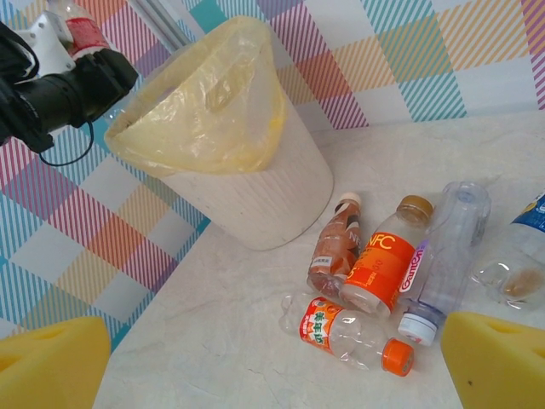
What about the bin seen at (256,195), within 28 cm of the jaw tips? Nope
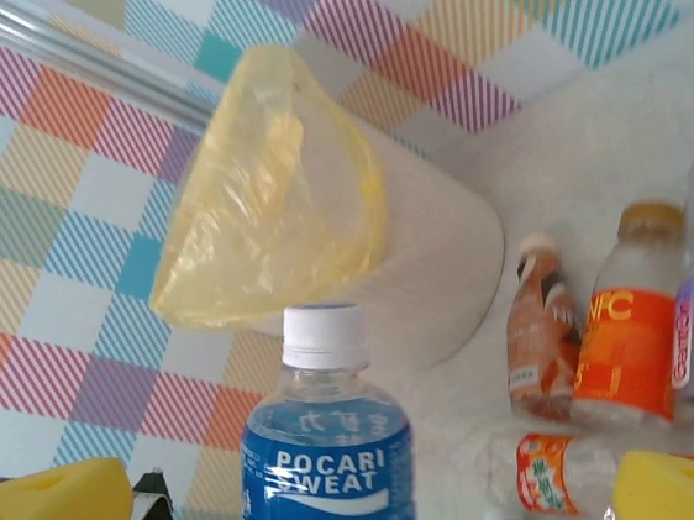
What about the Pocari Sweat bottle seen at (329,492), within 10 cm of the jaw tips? Yep
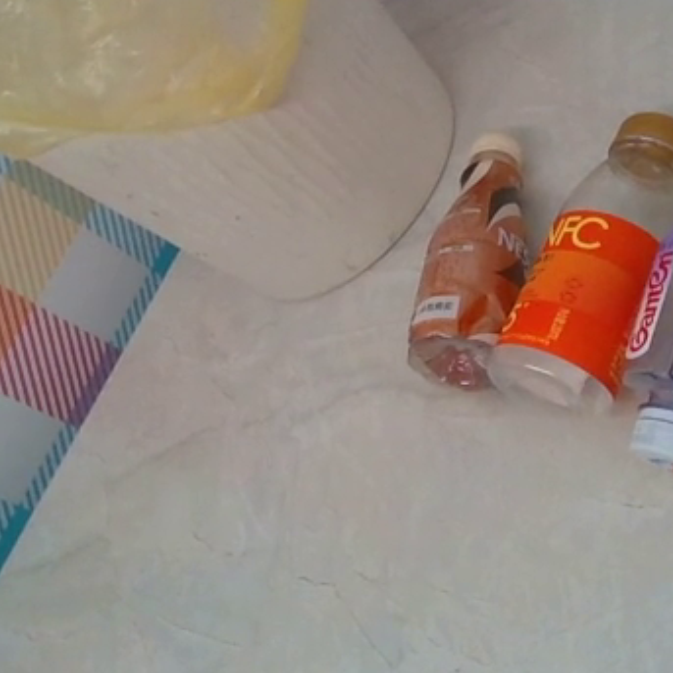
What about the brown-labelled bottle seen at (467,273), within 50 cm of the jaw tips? Yep
